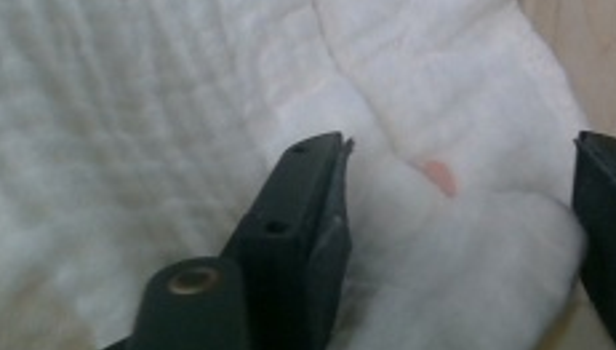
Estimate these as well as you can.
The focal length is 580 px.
> Is the camera closer to the spot at <238, 279> than to the spot at <100, 327>? Answer yes or no.
Yes.
> The spot at <204, 236> is how far from the camera (mm)?
98mm.
> What is the distance between the camera and the spot at <452, 223> (mm)?
91mm.
> Give the depth of the spot at <422, 255> relative to the camera. Use mm.
90mm.
> Judging from the image, how far is the spot at <238, 279> from the spot at <300, 113> (mm)?
42mm.
> please estimate depth for the spot at <300, 113>
Use mm.
105mm.
> Camera-to-spot at <540, 321> range (mm)?
81mm.
> need distance the spot at <540, 321> to the spot at <100, 327>
Use mm.
63mm.
